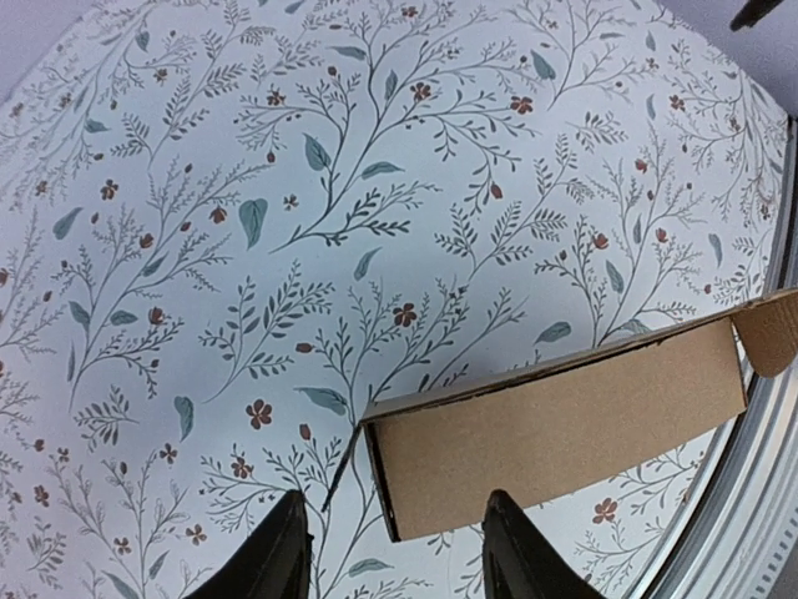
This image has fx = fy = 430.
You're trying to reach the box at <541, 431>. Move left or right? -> right
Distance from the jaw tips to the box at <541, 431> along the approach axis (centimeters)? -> 5.1cm
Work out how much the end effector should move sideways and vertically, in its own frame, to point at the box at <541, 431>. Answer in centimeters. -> right by 5.5cm, down by 2.3cm
